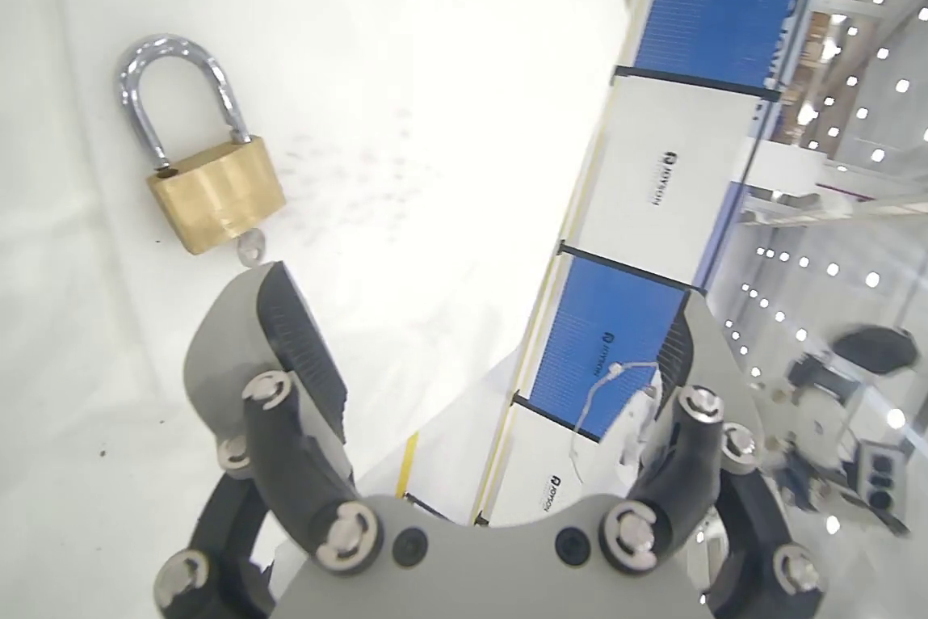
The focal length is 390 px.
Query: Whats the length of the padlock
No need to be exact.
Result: 8 centimeters
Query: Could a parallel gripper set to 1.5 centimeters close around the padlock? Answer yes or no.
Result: no
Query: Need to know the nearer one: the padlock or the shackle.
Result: the shackle
